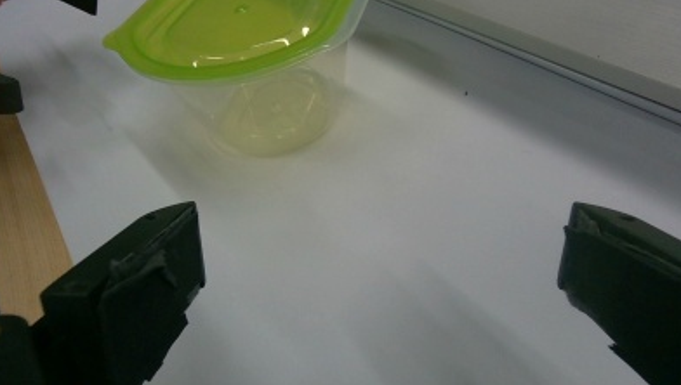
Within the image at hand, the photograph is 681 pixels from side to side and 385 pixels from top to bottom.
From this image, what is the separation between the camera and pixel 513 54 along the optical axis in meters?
0.21

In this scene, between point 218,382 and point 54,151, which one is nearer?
point 218,382

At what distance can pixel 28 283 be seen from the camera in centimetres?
17.2

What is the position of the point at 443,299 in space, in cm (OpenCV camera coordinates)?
(3.8, 3.9, 13.8)

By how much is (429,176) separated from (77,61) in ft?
0.91

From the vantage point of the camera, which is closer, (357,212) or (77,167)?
(357,212)

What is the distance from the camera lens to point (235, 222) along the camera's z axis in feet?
0.57

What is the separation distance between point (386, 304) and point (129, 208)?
0.447 feet

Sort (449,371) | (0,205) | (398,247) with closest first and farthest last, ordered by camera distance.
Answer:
1. (449,371)
2. (398,247)
3. (0,205)

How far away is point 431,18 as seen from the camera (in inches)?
9.36

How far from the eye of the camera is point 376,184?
173mm

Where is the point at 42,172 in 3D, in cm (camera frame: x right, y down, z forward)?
(-16.9, -1.1, 21.6)

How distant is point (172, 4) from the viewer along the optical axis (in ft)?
0.59

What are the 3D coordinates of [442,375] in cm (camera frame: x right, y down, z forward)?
(3.4, 6.1, 12.4)

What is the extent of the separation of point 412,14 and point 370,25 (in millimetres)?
28

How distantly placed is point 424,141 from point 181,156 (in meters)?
0.13

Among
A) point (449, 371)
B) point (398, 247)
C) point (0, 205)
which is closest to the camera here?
point (449, 371)

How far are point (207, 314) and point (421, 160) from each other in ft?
0.38

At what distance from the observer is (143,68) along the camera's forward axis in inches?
6.00

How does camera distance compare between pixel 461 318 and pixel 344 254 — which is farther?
pixel 344 254

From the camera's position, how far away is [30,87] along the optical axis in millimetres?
272

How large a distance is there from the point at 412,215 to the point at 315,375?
0.07 metres

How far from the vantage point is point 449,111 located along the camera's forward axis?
193 millimetres
